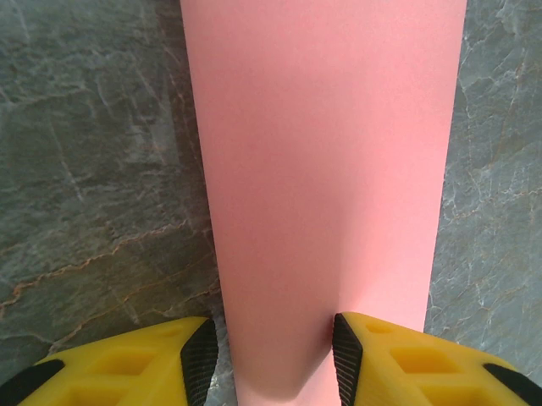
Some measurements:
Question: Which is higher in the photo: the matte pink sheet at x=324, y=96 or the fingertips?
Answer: the matte pink sheet at x=324, y=96

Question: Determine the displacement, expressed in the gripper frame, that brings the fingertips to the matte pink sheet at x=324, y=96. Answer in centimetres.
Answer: right 1.2 centimetres, up 6.1 centimetres, forward 1.2 centimetres

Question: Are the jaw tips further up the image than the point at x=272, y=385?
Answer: yes

